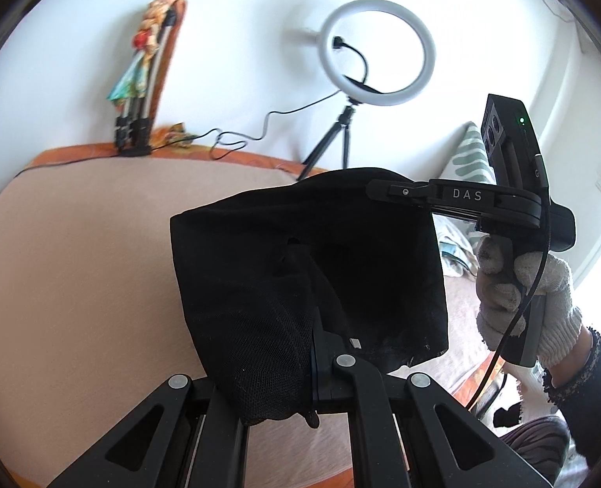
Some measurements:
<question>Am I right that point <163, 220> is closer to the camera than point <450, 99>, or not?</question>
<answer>yes</answer>
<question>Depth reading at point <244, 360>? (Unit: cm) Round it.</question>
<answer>7 cm</answer>
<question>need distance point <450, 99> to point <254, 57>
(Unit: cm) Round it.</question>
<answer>63 cm</answer>
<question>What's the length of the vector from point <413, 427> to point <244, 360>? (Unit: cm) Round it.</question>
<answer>6 cm</answer>
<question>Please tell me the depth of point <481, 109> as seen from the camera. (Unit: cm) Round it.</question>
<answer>65 cm</answer>
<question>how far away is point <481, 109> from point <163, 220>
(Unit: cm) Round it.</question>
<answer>108 cm</answer>
